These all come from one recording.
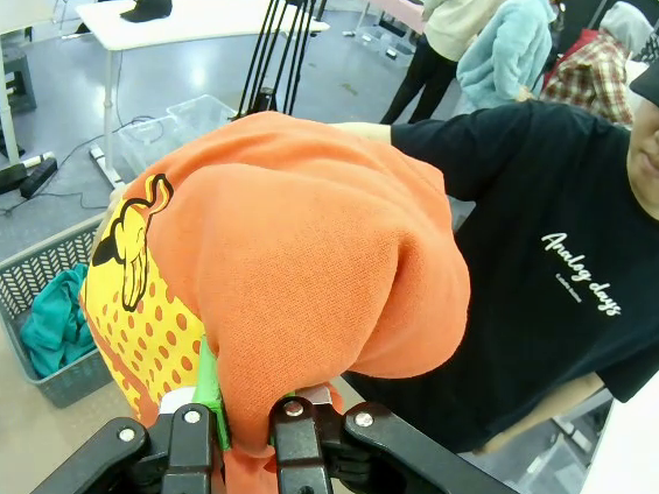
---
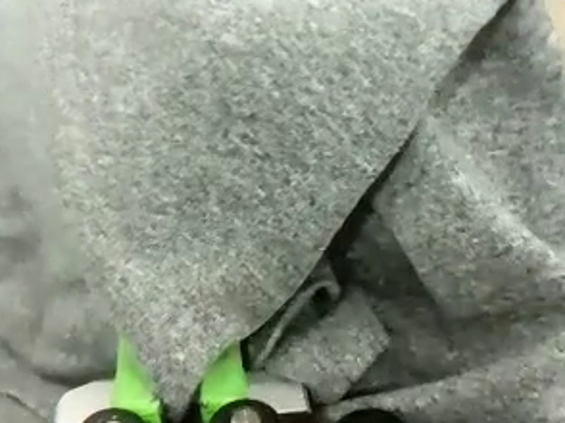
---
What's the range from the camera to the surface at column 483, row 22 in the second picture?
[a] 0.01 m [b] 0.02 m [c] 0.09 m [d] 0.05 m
[c] 0.09 m
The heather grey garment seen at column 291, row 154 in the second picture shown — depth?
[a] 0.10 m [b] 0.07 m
[a] 0.10 m
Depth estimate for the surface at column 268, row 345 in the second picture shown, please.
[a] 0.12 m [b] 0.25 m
[a] 0.12 m
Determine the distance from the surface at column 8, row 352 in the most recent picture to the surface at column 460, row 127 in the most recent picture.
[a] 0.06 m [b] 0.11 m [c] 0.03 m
[b] 0.11 m
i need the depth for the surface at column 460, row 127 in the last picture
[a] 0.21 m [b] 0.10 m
[b] 0.10 m
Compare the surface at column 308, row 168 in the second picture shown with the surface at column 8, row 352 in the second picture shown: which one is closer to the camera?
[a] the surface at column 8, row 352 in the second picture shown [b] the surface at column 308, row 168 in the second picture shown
[b] the surface at column 308, row 168 in the second picture shown
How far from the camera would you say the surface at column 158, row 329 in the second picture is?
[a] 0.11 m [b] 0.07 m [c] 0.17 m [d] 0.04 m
[a] 0.11 m
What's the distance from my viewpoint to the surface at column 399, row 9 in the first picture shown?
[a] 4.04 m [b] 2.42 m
[a] 4.04 m
